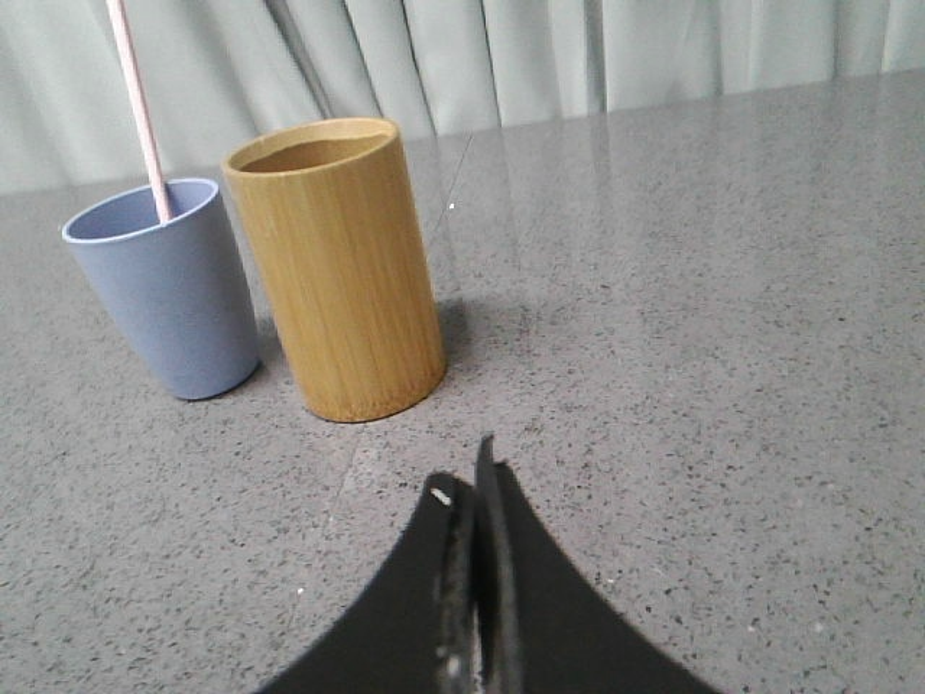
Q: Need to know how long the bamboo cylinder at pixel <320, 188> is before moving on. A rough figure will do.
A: 0.15 m
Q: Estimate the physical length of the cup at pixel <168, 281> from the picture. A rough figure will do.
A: 0.12 m
